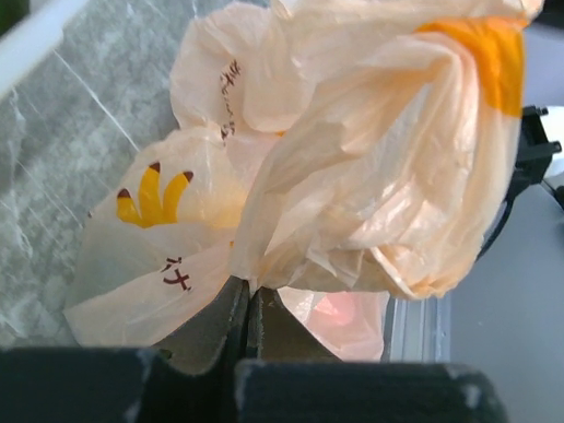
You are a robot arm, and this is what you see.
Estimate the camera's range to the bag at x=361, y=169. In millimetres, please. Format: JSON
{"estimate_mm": 108}
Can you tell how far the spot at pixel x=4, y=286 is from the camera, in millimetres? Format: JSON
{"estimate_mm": 239}
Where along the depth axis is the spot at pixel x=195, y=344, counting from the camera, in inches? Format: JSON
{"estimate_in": 3}
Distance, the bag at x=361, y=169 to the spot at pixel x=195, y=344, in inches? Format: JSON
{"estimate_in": 2}
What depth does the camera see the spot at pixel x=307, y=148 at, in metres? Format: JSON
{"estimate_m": 0.11}
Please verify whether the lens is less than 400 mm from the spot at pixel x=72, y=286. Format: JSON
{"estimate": true}
